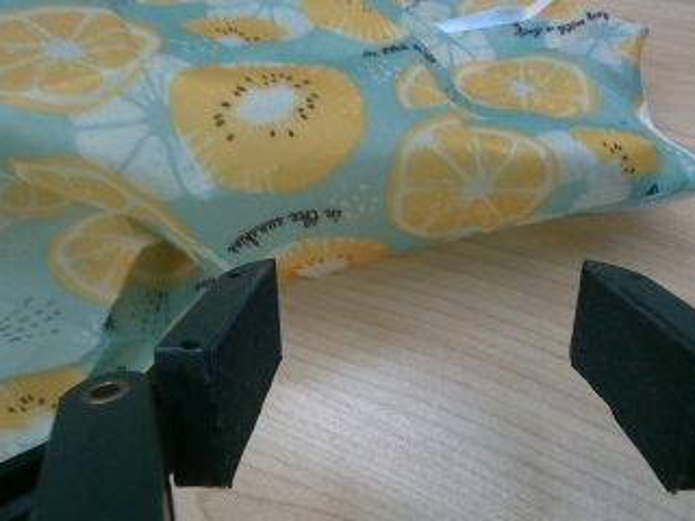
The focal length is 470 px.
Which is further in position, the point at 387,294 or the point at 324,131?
the point at 387,294

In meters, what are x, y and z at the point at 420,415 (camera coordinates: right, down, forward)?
(0.023, 0.049, 0.146)

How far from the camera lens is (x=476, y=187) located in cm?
13.4

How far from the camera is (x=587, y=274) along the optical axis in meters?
0.090

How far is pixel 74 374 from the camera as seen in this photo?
15.8 cm

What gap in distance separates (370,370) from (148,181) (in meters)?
0.088

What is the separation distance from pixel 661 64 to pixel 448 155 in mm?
175

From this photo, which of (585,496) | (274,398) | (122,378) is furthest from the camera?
(274,398)

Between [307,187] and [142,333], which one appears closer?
[307,187]

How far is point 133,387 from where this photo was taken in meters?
0.067

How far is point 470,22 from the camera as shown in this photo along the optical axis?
0.203m

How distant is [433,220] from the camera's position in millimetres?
141

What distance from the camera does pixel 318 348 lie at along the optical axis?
0.543 feet

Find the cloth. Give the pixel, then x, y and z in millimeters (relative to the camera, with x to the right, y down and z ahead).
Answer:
[255, 142], at (-25, -32, 130)

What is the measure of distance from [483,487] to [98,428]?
109 millimetres

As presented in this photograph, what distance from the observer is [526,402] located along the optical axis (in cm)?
14.2

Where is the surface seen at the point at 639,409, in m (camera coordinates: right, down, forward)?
(0.049, 0.025, 0.075)

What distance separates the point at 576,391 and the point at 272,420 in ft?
0.316
